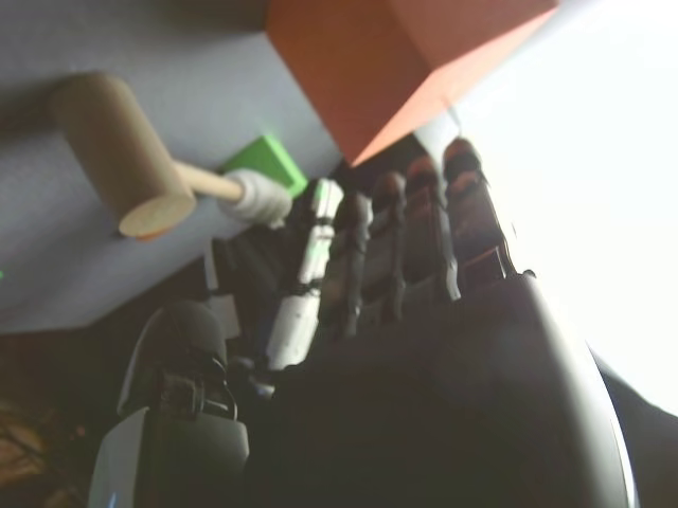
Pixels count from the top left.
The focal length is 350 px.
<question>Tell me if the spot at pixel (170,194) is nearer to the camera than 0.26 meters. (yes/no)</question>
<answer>yes</answer>
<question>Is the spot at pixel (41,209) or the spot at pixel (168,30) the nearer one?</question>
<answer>the spot at pixel (168,30)</answer>
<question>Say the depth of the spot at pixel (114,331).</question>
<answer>approximately 0.739 meters</answer>
